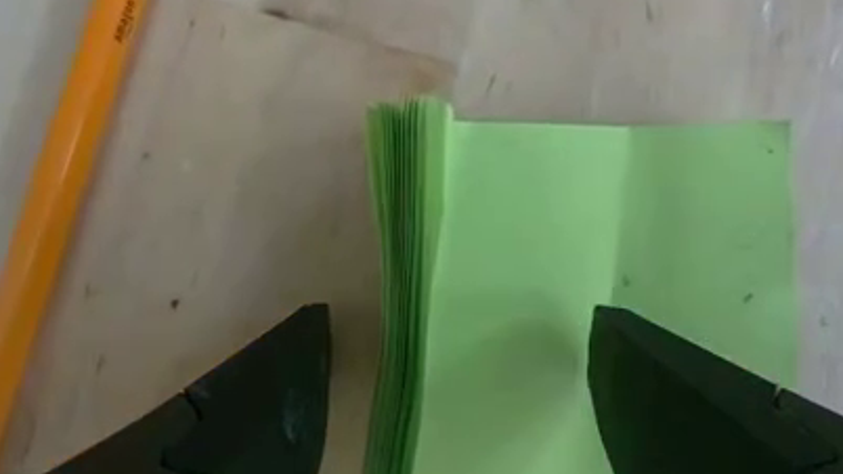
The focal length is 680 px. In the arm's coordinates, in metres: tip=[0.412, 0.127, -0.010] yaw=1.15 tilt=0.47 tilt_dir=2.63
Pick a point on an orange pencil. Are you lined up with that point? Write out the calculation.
Orange pencil: at (63, 166)
Spot straight below the gripper: (473, 339)
Error right in the image ≈ -0.063 m
Error up in the image ≈ 0.026 m
Image right, in the arm's axes = (cos(yaw), sin(yaw)) = (cos(1.15), sin(1.15)) = (0.408, 0.913)
Image up, in the arm's axes = (-sin(yaw), cos(yaw)) = (-0.913, 0.408)
Move = error right × image right + error up × image up = -0.063 × (0.408, 0.913) + 0.026 × (-0.913, 0.408) = (-0.049, -0.047) m
Goal = tip + move = (0.412, 0.127) + (-0.049, -0.047) = (0.363, 0.080) m
Distance to move = √((-0.049)² + (-0.047)²) = 0.068 m
Lined up (within 0.02 m)? 0.068 ≥ 0.02, so no
